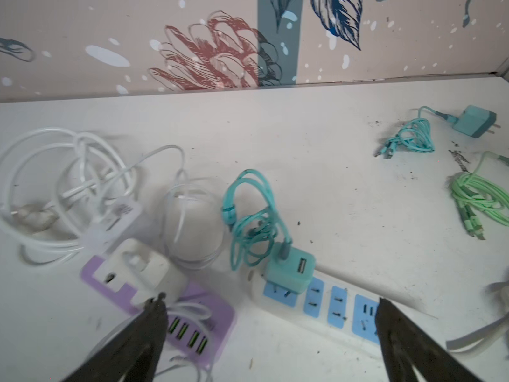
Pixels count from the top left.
Input: So is the teal plug near (289, 271) closer to the fingertips, or the purple power strip near (204, 350)? Reply in plain English.
Output: Looks like the teal plug.
Input: Determine how far the end effector tips are from the white power strip near (331, 297). Reply in plain English.
Output: approx 147 millimetres
